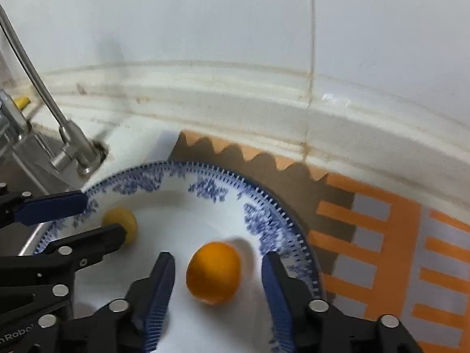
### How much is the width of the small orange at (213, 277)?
About 0.028 meters

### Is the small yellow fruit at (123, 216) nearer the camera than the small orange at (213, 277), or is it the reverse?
The small orange

